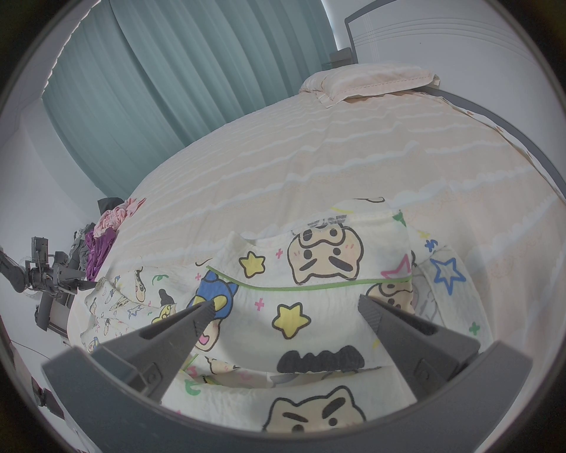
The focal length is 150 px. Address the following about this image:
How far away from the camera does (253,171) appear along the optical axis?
0.250m

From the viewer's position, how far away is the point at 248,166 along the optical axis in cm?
26.9

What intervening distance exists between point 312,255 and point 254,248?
0.177ft

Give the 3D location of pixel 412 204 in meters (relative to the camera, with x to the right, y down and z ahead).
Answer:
(0.118, -0.020, 0.112)

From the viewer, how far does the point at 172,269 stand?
15.4cm

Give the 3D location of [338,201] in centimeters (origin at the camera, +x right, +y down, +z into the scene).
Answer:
(5.5, -2.5, 14.7)

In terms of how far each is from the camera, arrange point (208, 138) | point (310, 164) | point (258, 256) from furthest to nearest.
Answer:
point (208, 138)
point (310, 164)
point (258, 256)

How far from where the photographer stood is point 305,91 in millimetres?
759

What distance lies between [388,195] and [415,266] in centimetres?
7.3

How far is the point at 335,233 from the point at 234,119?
1.478 metres

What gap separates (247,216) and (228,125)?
0.963m

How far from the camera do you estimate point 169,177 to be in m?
0.525

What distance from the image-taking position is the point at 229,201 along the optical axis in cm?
21.8

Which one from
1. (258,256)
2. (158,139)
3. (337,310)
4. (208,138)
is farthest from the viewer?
(158,139)

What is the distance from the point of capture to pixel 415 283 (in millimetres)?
78

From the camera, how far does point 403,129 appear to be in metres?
0.185

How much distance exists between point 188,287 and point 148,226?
0.290 meters

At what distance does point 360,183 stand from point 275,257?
117mm

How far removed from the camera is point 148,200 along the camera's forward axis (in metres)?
0.460

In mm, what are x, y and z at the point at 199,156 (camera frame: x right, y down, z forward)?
(-330, -277, 523)

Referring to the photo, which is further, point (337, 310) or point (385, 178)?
point (385, 178)

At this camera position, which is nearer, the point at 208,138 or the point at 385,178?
the point at 385,178

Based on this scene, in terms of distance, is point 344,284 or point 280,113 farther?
point 280,113
